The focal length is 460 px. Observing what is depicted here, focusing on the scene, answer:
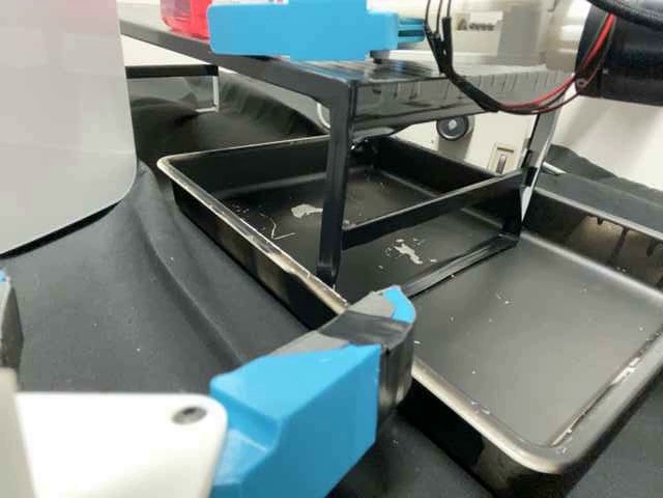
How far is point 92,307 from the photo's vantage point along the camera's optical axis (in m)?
0.292

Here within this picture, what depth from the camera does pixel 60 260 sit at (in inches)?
13.12

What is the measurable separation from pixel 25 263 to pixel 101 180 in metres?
0.089

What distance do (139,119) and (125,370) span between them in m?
0.416

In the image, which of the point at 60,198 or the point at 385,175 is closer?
the point at 60,198

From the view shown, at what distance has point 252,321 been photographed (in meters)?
0.293

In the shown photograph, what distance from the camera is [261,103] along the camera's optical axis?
71.5 centimetres

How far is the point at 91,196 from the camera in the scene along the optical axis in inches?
14.88

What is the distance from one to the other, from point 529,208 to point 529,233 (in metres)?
0.024

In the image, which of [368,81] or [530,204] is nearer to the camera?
[368,81]

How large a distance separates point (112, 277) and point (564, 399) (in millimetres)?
293

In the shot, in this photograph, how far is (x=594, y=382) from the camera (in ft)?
0.903

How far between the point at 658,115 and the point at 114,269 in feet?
2.098

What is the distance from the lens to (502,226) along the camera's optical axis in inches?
17.11

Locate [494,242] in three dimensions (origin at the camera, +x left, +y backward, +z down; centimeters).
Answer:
(-14.8, -41.5, -0.8)

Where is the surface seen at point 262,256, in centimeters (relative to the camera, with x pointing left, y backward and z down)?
(4.4, -30.6, 0.4)

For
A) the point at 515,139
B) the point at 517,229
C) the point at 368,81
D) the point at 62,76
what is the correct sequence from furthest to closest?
the point at 515,139 → the point at 517,229 → the point at 62,76 → the point at 368,81

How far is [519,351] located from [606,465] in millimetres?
80

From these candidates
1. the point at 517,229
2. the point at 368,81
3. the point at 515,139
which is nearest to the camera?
the point at 368,81

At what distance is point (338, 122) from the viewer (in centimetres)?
22.6

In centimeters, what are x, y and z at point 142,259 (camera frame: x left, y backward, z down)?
(13.5, -33.6, 0.7)

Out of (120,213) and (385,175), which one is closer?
(120,213)

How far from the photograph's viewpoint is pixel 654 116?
0.585 meters
